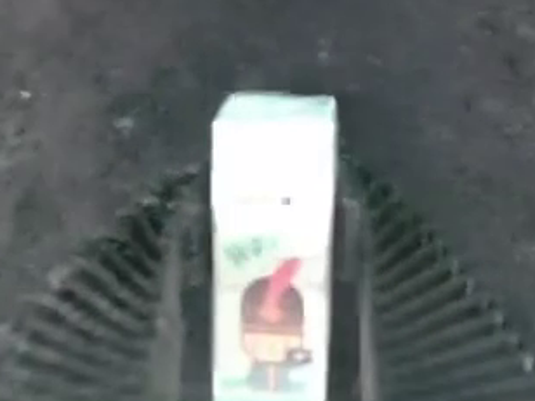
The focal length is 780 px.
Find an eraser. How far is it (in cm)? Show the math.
Location: (273, 164)
Endpoints: (215, 294), (329, 298)
Span in the image = √((329 - 215)² + (298 - 294)²) = 114 px
Actual span ≈ 1.8 cm
Depth = focal length · actual span / span in the image = 780 · 1.8 / 114 = 12.3 cm
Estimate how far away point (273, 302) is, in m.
0.122
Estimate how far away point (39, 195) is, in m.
0.143
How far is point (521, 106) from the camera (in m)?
0.138
